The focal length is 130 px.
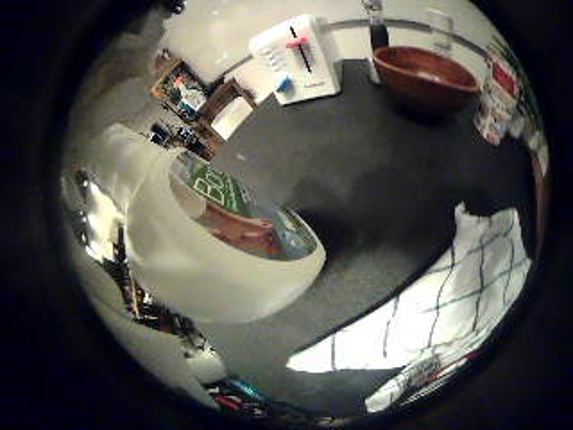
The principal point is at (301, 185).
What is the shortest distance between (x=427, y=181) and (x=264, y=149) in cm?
28.9

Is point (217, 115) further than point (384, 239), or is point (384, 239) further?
point (217, 115)

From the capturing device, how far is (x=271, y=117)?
0.33 metres

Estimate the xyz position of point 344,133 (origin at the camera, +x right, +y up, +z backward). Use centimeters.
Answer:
(6.4, 8.3, -21.4)

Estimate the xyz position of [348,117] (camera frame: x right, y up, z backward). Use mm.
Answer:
(77, 122, -229)

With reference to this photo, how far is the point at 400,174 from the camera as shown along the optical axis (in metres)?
0.15

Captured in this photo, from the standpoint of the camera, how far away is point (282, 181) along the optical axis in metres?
0.22

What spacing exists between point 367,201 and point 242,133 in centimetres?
36.4

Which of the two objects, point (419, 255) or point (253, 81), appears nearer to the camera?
point (419, 255)

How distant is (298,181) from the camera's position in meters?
0.20

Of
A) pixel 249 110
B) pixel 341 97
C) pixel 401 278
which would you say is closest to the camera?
pixel 401 278

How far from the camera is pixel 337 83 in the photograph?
248 mm

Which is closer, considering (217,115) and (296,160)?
(296,160)

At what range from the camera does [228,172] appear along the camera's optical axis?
28.9 cm

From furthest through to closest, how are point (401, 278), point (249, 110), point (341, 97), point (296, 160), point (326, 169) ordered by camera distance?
point (249, 110) → point (341, 97) → point (296, 160) → point (326, 169) → point (401, 278)

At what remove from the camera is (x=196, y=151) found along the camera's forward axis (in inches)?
77.66

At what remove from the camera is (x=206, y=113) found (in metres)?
0.75

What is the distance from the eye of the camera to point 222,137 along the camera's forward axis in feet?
2.47

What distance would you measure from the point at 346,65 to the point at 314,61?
23.2 centimetres

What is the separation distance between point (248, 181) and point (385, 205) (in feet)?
0.77

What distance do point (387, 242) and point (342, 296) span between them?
3.02 inches

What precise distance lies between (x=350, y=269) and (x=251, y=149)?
0.970ft

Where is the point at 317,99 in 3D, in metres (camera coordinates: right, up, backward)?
(0.026, 0.199, -0.289)
